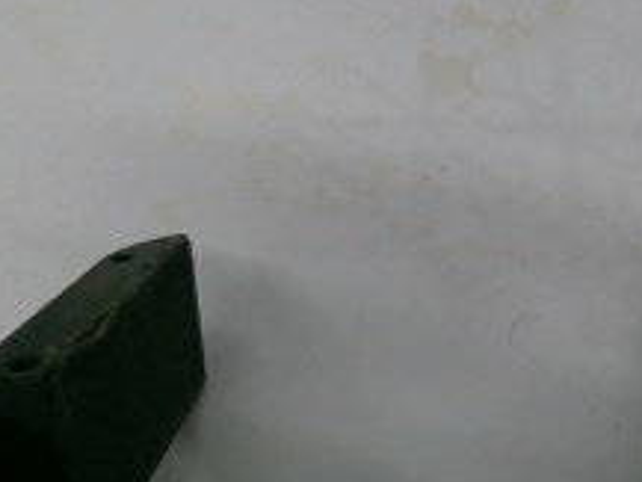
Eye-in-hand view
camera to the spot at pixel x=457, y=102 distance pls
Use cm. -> 12.7cm
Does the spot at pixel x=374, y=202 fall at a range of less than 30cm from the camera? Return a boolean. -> true
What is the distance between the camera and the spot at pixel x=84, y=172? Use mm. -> 127mm
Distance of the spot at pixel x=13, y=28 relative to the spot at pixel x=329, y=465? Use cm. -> 11.4cm
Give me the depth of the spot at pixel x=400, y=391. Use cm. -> 10.3cm
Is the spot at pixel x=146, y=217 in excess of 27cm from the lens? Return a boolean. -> false
